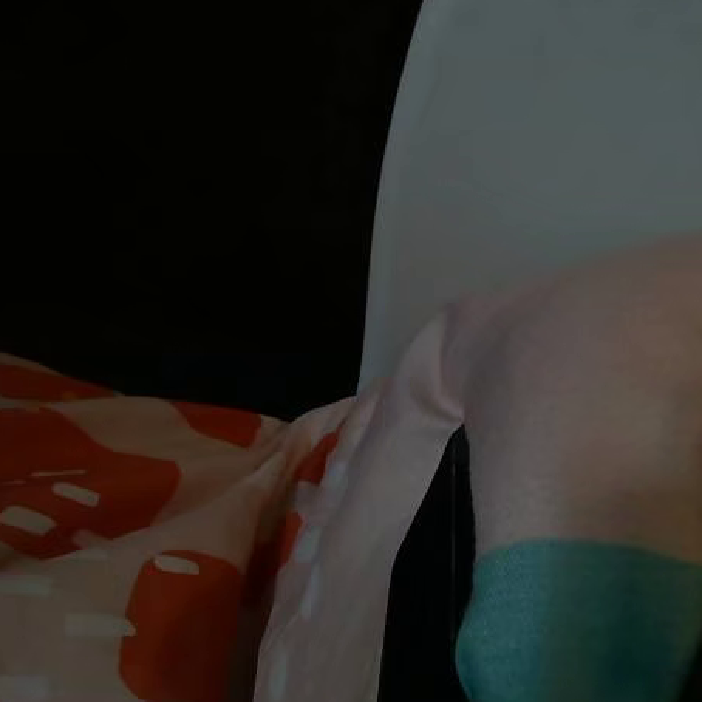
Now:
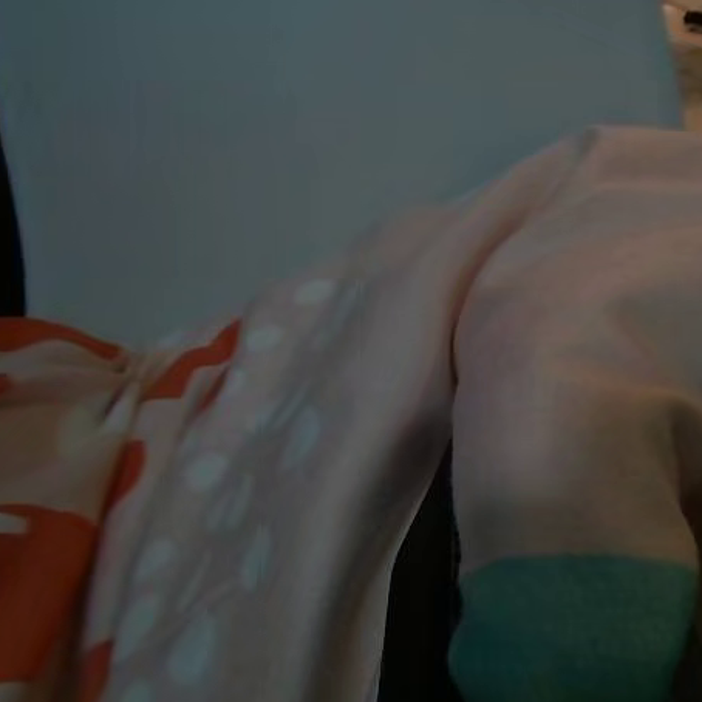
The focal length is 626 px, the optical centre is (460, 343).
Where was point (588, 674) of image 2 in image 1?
on the gripper
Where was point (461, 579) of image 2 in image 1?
on the gripper
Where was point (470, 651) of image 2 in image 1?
on the gripper
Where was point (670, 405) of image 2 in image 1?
on the gripper
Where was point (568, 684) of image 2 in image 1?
on the gripper
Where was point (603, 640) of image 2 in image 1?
on the gripper
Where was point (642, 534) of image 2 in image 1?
on the gripper
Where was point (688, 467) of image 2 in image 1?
on the gripper
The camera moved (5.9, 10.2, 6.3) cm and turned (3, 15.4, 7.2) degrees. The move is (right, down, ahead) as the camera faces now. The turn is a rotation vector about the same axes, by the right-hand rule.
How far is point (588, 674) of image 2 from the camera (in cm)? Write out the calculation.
In image 1: it moves with the camera, so can't triangulate
Depth by eye ~ 5.5 cm
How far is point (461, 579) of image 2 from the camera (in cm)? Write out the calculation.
In image 1: it moves with the camera, so can't triangulate
Depth by eye ~ 6.4 cm
